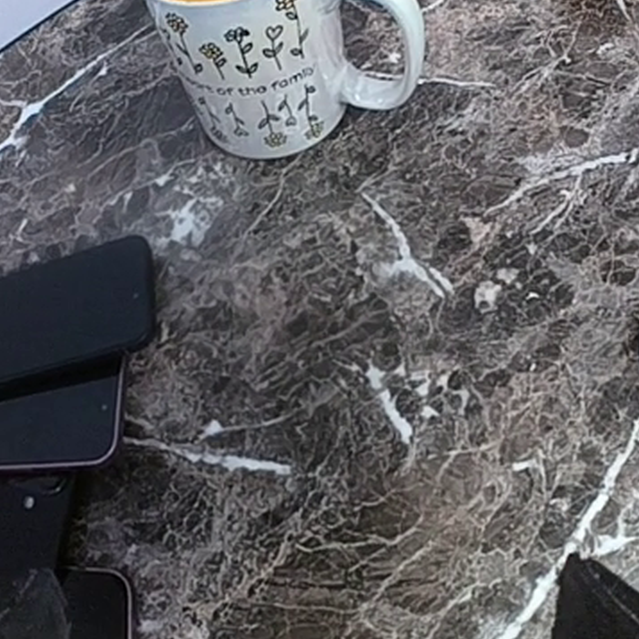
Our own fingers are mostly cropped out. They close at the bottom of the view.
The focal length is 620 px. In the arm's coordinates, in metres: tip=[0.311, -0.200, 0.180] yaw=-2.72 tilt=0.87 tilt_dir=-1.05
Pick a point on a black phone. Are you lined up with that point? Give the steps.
Black phone: pixel (11, 335)
Spot straight below the gripper: (358, 576)
Offset right in the picture: about -0.174 m
Offset up in the picture: about 0.115 m
Picture right, in the arm's axes = (cos(yaw), sin(yaw)) = (cos(-2.72), sin(-2.72)) = (-0.912, -0.409)
Picture up, in the arm's axes = (-sin(yaw), cos(yaw)) = (0.409, -0.912)
Move = offset right * picture right + offset up * picture up = -0.174 * (-0.912, -0.409) + 0.115 * (0.409, -0.912) = (0.206, -0.034) m
New position = tip + move = (0.311, -0.200) + (0.206, -0.034) = (0.517, -0.234) m
Distance to move = sqrt(0.206^2 + (-0.034)^2) = 0.209 m
Lined up (within 0.02 m)? 0.209 >= 0.02, so no
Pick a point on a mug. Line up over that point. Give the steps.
Mug: pixel (294, 83)
Spot straight below the gripper: (358, 576)
Offset right in the picture: about -0.016 m
Offset up in the picture: about 0.214 m
Picture right, in the arm's axes = (cos(yaw), sin(yaw)) = (cos(-2.72), sin(-2.72)) = (-0.912, -0.409)
Picture up, in the arm's axes = (-sin(yaw), cos(yaw)) = (0.409, -0.912)
Move = offset right * picture right + offset up * picture up = -0.016 * (-0.912, -0.409) + 0.214 * (0.409, -0.912) = (0.102, -0.189) m
New position = tip + move = (0.311, -0.200) + (0.102, -0.189) = (0.413, -0.389) m
Distance to move = sqrt(0.102^2 + (-0.189)^2) = 0.215 m
Lined up already (within 0.02 m)? 0.215 >= 0.02, so no
